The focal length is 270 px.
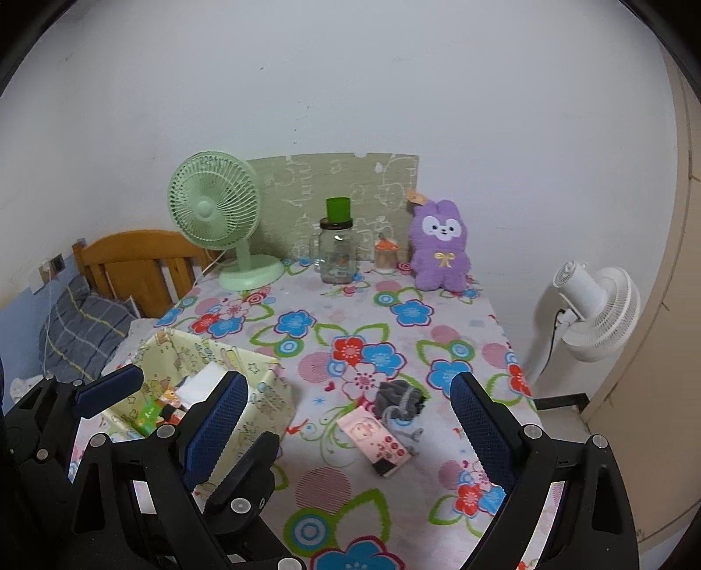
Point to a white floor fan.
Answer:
[595, 307]

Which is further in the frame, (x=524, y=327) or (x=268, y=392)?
(x=524, y=327)

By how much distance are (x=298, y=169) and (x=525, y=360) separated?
3.245ft

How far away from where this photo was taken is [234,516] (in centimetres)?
5.9

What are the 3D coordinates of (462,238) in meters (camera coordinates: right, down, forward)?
(0.258, -0.140, 0.563)

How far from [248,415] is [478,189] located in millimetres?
674

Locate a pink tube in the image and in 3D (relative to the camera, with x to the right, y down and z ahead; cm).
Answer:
[377, 439], at (3.3, 15.8, 27.9)

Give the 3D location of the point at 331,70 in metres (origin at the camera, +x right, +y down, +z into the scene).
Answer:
(-0.039, -0.545, 0.468)

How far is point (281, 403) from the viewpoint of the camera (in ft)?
0.907

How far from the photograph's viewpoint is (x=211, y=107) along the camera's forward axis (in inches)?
20.81

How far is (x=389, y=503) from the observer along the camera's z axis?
0.219 metres

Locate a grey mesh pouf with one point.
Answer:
(396, 397)

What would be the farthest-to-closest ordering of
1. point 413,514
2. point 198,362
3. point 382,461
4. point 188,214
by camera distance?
point 188,214 → point 198,362 → point 382,461 → point 413,514

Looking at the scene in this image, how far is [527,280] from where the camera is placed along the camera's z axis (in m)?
0.683

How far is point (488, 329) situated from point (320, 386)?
12.67 inches

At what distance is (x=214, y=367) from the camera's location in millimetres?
287

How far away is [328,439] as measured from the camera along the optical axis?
29.1cm

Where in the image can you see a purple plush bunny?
[440, 246]

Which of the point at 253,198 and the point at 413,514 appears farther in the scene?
the point at 253,198

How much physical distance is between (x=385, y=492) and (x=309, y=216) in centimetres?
63.4

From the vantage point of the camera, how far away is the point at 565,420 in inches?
36.40
